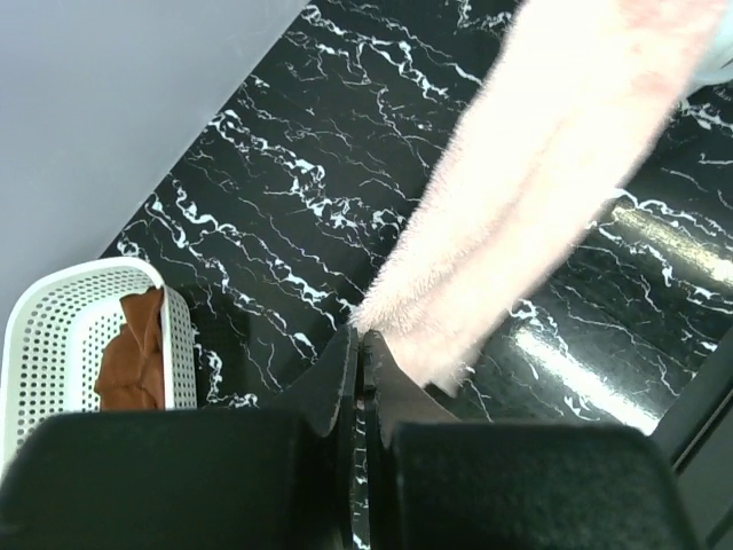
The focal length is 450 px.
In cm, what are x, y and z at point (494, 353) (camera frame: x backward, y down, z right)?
(-50.7, 8.4, 14.3)

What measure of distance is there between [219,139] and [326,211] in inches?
8.53

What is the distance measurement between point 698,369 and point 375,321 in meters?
0.467

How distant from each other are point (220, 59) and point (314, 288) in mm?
356

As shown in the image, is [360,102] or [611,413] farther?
[360,102]

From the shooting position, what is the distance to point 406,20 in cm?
63.4

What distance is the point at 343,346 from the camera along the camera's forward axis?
0.117 metres

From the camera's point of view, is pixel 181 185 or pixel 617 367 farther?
pixel 181 185

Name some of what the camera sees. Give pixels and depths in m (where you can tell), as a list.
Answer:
- fuzzy towel (538, 172)
- brown towel (132, 355): 0.556 m
- white perforated basket (52, 344): 0.607 m

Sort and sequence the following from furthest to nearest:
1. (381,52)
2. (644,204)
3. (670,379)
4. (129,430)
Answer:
1. (381,52)
2. (644,204)
3. (670,379)
4. (129,430)

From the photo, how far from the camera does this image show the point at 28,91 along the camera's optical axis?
0.473m

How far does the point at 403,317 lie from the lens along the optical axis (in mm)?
152

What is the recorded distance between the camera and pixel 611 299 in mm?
490

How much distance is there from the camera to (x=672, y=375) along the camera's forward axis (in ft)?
1.511

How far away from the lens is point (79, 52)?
488 millimetres

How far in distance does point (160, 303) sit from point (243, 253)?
0.134 m

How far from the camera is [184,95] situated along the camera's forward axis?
62.0cm

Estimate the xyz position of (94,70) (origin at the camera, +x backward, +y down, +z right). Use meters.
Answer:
(-0.511, -0.242, -0.317)
